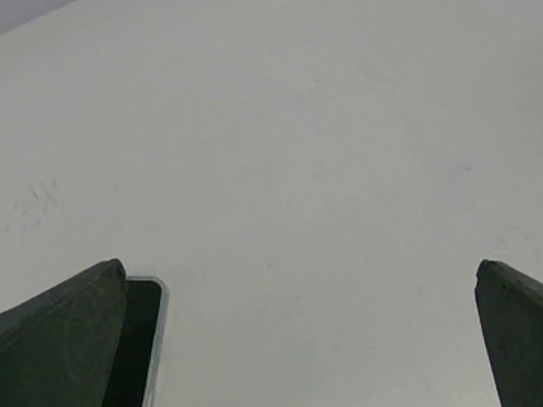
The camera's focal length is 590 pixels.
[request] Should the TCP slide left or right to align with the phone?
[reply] left
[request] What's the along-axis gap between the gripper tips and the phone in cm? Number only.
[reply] 9.8
